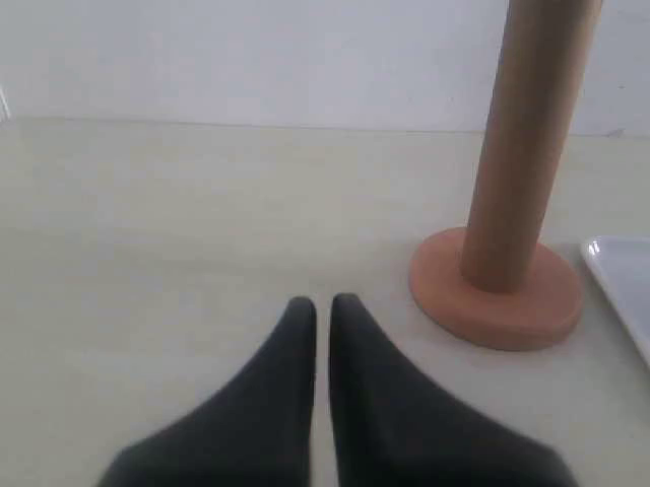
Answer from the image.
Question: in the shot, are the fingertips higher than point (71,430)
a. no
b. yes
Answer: b. yes

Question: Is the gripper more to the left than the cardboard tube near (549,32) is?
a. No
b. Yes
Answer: b. Yes

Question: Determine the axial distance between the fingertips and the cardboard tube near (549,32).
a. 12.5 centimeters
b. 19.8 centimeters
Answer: b. 19.8 centimeters

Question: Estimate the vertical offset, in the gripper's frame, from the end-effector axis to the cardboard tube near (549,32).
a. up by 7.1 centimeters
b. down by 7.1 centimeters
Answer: a. up by 7.1 centimeters

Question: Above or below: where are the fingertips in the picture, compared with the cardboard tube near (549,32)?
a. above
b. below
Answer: b. below

